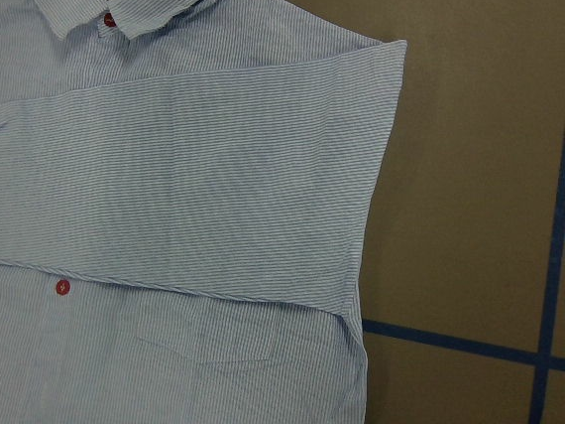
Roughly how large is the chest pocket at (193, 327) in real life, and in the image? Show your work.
Real span ≈ 11.5 cm
Edges: (136, 321), (276, 337)
Span in the image = sqrt((276 - 136)^2 + (337 - 321)^2) = 141 px
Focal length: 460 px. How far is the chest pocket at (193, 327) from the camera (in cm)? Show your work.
Distance from the camera = focal length * real span / span in the image = 460 * 11.5 / 141 = 37.5 cm
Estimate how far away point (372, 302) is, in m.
0.369
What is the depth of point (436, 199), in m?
0.376
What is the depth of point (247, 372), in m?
0.366
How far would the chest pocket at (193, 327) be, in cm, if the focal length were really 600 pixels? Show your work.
Distance from the camera = focal length * real span / span in the image = 600 * 11.5 / 141 = 48.9 cm
